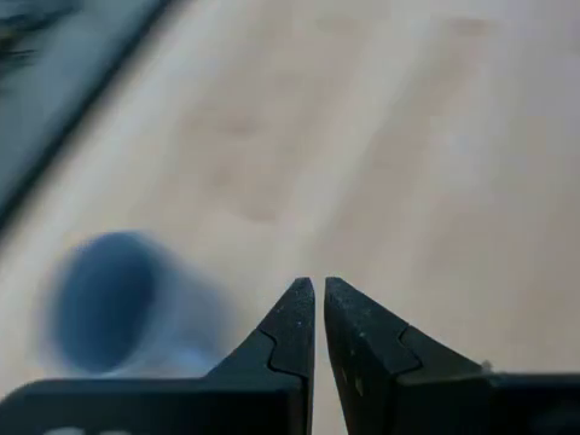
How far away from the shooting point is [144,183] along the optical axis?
0.379 metres

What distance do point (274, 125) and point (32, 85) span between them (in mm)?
2283

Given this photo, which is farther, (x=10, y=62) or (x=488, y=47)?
(x=10, y=62)

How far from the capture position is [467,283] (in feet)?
0.875

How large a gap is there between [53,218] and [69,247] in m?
0.046

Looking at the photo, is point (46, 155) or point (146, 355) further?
point (46, 155)

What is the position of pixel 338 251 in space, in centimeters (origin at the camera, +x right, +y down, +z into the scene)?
(3.7, 2.6, 29.9)

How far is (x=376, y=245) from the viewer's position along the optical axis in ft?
0.963

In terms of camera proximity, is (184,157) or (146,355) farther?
(184,157)

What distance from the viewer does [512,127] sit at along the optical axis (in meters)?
0.304

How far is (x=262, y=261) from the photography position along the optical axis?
31.2 cm

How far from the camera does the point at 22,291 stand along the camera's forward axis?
364 millimetres

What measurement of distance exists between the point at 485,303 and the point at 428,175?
103 mm

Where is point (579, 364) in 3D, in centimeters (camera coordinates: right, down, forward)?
(17.1, 8.7, 23.3)

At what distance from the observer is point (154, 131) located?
1.327 feet

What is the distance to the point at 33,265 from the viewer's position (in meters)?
0.374

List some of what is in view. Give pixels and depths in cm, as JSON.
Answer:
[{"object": "blue cup", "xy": [112, 303], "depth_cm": 24.8}]

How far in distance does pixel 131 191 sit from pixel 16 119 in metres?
2.104
